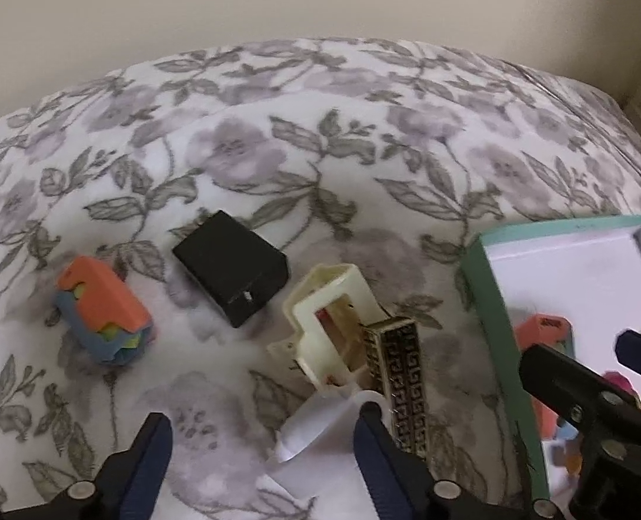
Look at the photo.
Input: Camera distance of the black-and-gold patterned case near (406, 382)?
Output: 143 millimetres
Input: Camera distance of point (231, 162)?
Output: 244 millimetres
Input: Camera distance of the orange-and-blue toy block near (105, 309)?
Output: 170 millimetres
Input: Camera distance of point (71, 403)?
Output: 159 millimetres
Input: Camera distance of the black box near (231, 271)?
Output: 174 millimetres
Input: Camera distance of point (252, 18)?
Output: 326 millimetres
